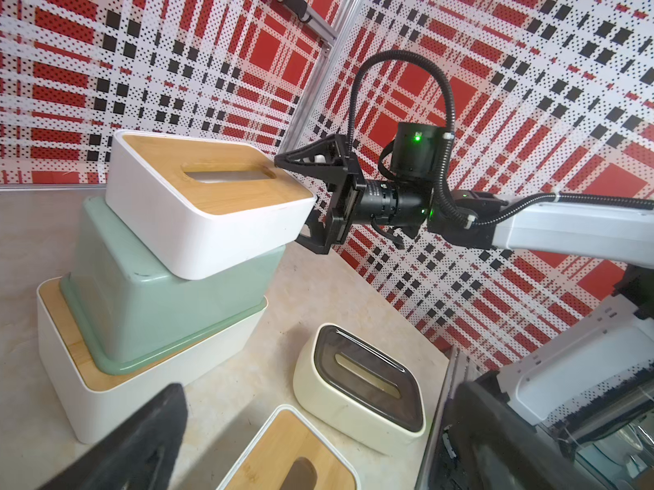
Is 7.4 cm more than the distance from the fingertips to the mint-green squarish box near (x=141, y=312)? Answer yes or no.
No
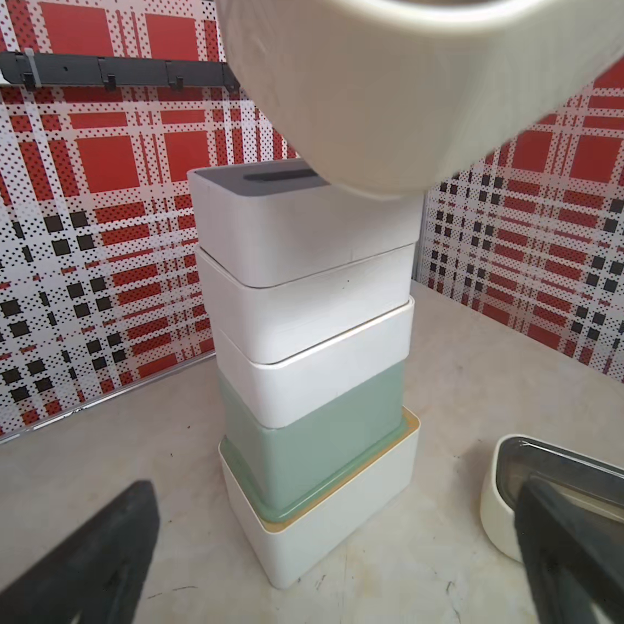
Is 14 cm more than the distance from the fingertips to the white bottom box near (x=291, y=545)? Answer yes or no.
No
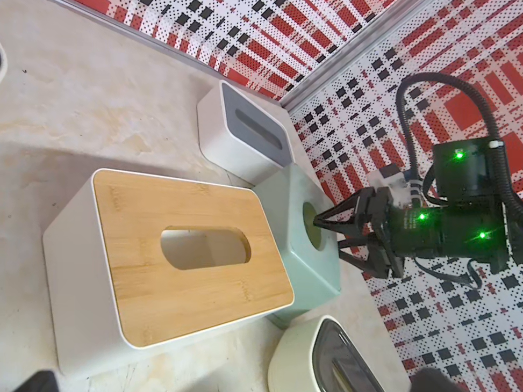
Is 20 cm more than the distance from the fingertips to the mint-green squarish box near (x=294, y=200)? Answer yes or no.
No
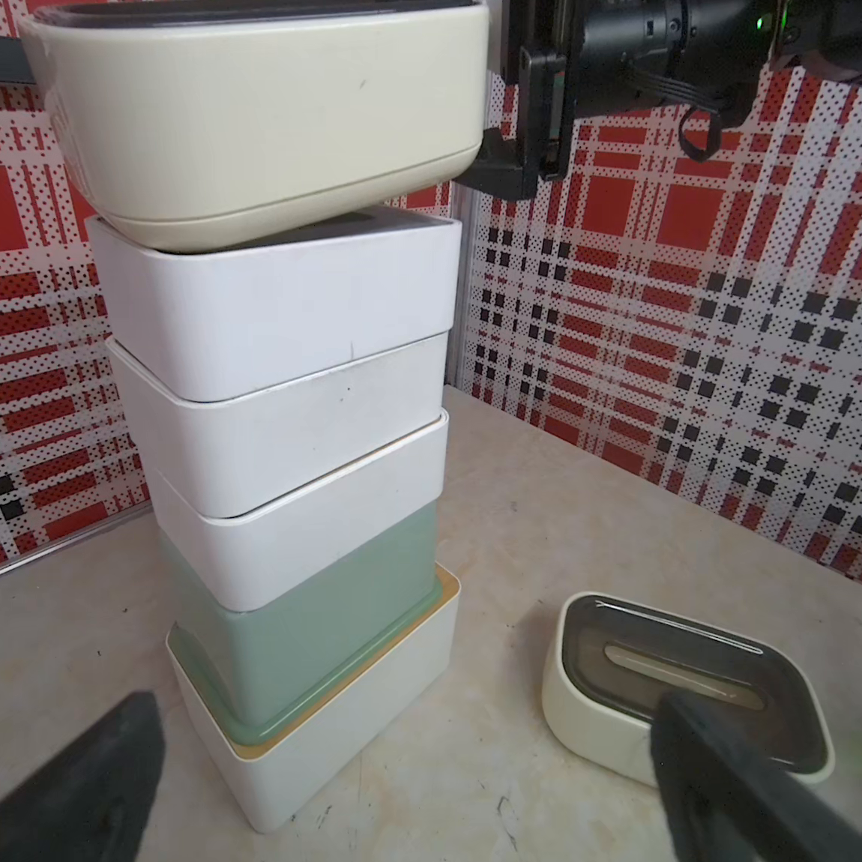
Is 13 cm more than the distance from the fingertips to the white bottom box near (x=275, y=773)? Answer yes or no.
No
